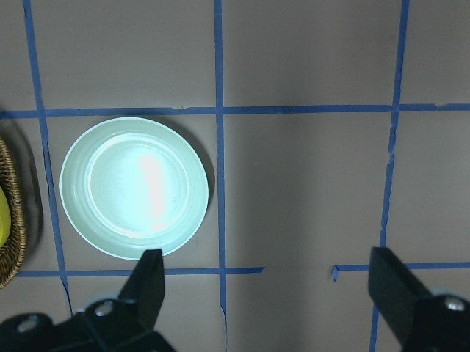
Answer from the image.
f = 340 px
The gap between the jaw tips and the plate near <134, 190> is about 36.1 cm.
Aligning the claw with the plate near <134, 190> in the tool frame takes 16.7 cm left and 5.0 cm down.
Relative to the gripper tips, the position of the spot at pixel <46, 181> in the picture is higher.
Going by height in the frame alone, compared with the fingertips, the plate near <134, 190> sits higher.
